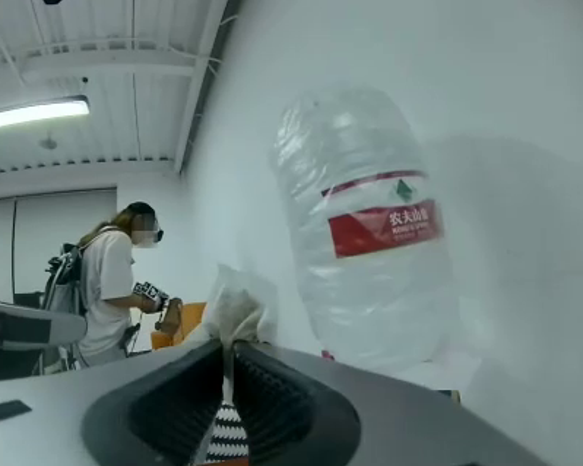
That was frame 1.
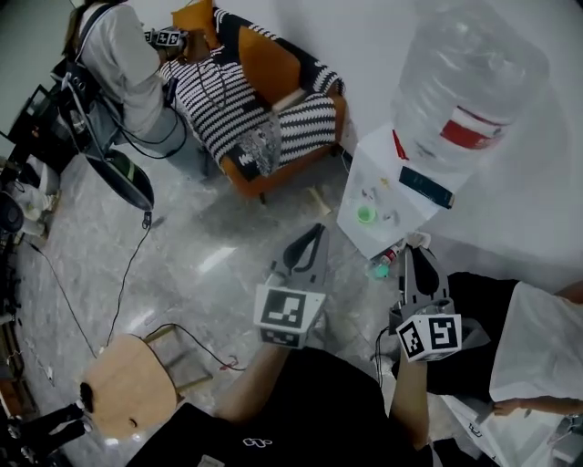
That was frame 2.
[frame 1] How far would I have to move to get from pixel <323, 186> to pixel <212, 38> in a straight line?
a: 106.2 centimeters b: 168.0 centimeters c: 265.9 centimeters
b
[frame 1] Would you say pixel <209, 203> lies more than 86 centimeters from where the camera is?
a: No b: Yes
b
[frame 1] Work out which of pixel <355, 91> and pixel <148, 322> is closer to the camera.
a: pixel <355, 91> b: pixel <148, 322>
a
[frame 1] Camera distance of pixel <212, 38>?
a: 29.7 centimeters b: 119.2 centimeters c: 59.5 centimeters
b
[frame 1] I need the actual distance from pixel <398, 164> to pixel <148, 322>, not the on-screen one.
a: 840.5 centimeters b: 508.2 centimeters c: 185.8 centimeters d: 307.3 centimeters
d
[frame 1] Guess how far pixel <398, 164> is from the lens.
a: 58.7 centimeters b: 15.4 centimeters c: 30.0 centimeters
c
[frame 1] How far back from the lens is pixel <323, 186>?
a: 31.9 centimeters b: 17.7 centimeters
a
